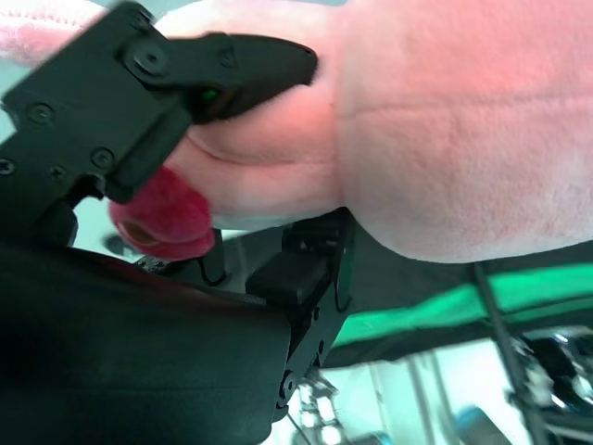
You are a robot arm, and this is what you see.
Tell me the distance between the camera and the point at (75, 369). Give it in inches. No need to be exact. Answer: 2
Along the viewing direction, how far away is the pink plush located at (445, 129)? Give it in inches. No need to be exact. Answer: 4
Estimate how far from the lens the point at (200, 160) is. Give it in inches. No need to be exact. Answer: 4
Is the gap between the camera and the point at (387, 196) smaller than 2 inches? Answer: No.
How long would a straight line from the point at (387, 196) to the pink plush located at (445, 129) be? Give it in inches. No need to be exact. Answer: 1
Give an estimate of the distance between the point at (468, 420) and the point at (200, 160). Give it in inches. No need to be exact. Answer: 48
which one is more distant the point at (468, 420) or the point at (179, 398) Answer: point at (468, 420)
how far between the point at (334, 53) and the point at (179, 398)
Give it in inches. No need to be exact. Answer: 3
